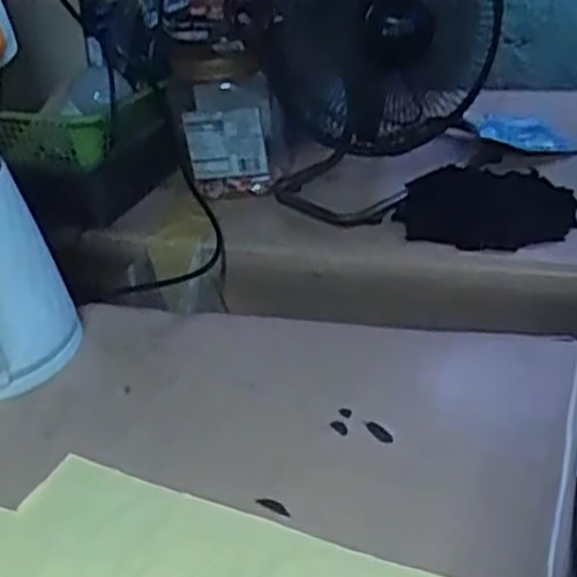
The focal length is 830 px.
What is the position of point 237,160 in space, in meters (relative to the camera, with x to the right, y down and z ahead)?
(-0.062, -0.156, 1.032)

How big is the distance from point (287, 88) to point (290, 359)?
374 millimetres

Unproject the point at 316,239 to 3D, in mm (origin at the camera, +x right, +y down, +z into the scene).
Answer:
(32, -54, 933)

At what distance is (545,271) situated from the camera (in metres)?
0.824

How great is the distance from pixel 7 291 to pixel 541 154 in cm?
67.1

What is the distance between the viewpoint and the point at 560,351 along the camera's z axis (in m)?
0.668

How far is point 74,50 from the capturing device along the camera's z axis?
111.8 centimetres

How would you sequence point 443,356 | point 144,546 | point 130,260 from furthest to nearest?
point 130,260
point 443,356
point 144,546

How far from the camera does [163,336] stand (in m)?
0.781

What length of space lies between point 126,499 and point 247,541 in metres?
0.105

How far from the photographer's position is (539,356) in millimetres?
673

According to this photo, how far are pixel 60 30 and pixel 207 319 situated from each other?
0.540m

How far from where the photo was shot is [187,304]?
0.977 meters

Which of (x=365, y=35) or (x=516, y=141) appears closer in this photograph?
(x=365, y=35)

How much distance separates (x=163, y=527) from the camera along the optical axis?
22.01 inches

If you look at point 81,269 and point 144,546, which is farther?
point 81,269

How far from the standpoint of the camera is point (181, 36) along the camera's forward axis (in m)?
0.992

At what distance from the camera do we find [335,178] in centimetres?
102.2

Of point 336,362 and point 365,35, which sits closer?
point 336,362

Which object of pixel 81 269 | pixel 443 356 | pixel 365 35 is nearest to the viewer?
pixel 443 356

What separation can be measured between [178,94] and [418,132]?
0.316m

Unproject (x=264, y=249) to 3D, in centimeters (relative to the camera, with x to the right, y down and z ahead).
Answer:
(-2.6, -4.2, 92.7)

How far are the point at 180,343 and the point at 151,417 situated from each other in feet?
0.319
